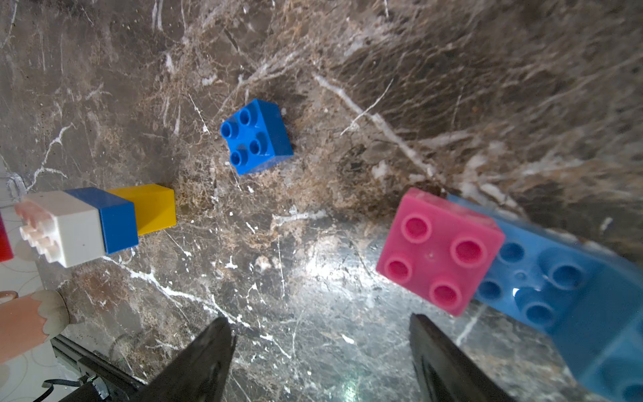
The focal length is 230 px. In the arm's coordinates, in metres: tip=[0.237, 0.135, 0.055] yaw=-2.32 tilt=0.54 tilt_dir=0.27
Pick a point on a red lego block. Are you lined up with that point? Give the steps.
Red lego block: pixel (443, 245)
Going straight down, the gripper lands at: (357, 275)
Offset right in the picture ~ 0.041 m
Offset up in the picture ~ 0.040 m
Picture right, in the arm's axes = (cos(yaw), sin(yaw)) = (cos(-2.32), sin(-2.32)) = (-0.681, -0.732)
Picture up, in the arm's axes = (-sin(yaw), cos(yaw)) = (0.732, -0.681)
Move = offset right * picture right + offset up * picture up = 0.041 * (-0.681, -0.732) + 0.040 * (0.732, -0.681) = (0.001, -0.057) m
Goal = tip + move = (0.237, 0.135) + (0.001, -0.057) = (0.238, 0.078) m
Length of the move = sqrt(0.001**2 + (-0.057)**2) = 0.057 m
Lined up (within 0.02 m)? 0.057 >= 0.02, so no
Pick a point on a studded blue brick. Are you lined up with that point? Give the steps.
Studded blue brick: pixel (253, 131)
Going straight down, the gripper lands at: (357, 275)
Offset right in the picture ~ -0.057 m
Offset up in the picture ~ 0.079 m
Picture right, in the arm's axes = (cos(yaw), sin(yaw)) = (cos(-2.32), sin(-2.32)) = (-0.681, -0.732)
Picture up, in the arm's axes = (-sin(yaw), cos(yaw)) = (0.732, -0.681)
Move = offset right * picture right + offset up * picture up = -0.057 * (-0.681, -0.732) + 0.079 * (0.732, -0.681) = (0.097, -0.012) m
Goal = tip + move = (0.237, 0.135) + (0.097, -0.012) = (0.334, 0.123) m
Length of the move = sqrt(0.097**2 + (-0.012)**2) = 0.098 m
Lined up (within 0.02 m)? 0.098 >= 0.02, so no
